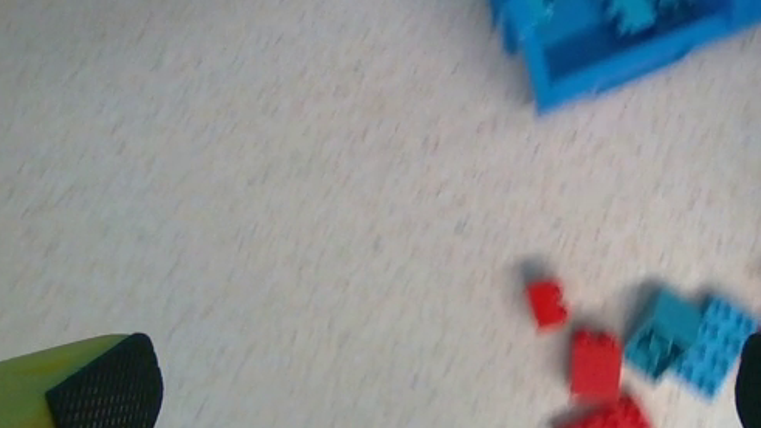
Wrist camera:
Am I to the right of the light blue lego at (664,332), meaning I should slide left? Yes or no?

no

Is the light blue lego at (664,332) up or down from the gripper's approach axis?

Shift down.

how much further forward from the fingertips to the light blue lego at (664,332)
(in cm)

22.9 centimeters more.

